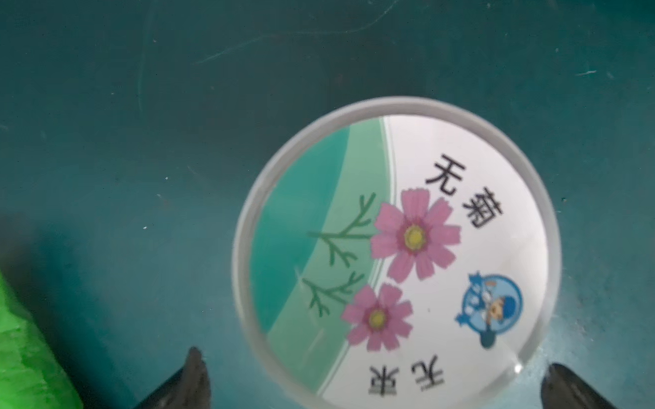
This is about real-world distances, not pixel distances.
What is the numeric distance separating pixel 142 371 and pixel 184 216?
85mm

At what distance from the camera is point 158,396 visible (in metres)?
0.085

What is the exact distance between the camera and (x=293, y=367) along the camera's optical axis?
3.54 inches

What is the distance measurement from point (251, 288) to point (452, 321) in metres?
0.051

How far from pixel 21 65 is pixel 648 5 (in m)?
0.290

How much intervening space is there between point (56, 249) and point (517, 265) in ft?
0.694

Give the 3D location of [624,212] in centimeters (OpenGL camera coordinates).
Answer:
(15.3, -0.4, -15.3)

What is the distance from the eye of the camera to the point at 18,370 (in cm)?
17.4

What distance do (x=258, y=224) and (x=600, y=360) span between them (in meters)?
0.204

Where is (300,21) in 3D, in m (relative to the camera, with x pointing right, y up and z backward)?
(-0.011, 0.078, -0.154)

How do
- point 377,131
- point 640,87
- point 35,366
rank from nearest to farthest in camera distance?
point 377,131 < point 640,87 < point 35,366

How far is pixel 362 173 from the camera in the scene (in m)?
0.078

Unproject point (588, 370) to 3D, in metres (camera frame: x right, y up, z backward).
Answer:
(0.147, -0.088, -0.172)

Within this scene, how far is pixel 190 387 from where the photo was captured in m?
0.092

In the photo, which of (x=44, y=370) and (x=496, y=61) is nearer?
(x=496, y=61)

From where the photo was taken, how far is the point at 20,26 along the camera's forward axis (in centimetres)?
16.9

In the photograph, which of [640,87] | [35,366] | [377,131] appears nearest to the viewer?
[377,131]

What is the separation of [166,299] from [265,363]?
0.119 meters

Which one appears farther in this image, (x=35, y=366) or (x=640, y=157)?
(x=35, y=366)

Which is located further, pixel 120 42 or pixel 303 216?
pixel 120 42

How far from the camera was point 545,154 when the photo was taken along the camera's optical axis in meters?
0.152

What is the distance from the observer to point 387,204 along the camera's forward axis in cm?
7.9

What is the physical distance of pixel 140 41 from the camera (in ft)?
0.539
